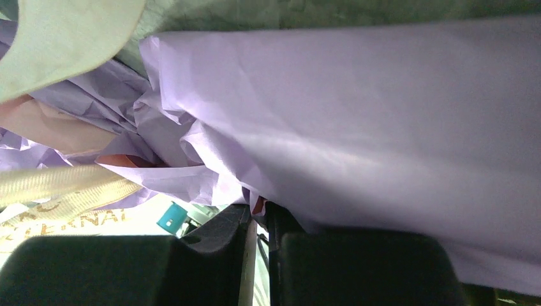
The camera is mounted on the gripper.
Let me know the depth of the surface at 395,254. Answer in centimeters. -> 3.2cm
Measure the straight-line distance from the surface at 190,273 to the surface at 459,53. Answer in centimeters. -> 5.4cm
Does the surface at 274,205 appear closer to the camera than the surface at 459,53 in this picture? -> no
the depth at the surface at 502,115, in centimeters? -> 4.7cm
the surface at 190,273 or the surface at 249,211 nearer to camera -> the surface at 190,273
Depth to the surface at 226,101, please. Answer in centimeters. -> 7.6cm
